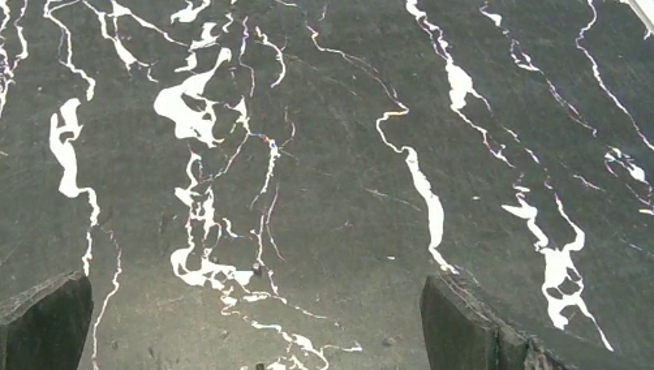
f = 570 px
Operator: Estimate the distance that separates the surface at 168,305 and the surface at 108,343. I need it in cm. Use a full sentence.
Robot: The segment joining the surface at 168,305 and the surface at 108,343 has a length of 2.4 cm.
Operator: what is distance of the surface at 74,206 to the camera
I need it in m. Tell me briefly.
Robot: The surface at 74,206 sits 0.216 m from the camera.
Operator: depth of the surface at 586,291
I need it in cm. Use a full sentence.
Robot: From the lens, the surface at 586,291 is about 21.6 cm away.
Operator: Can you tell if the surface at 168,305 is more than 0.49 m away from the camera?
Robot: No
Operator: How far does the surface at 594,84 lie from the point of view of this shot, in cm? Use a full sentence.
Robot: The camera is separated from the surface at 594,84 by 27.9 cm.
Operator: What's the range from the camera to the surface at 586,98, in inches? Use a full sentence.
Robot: From where the picture was taken, the surface at 586,98 is about 10.8 in away.
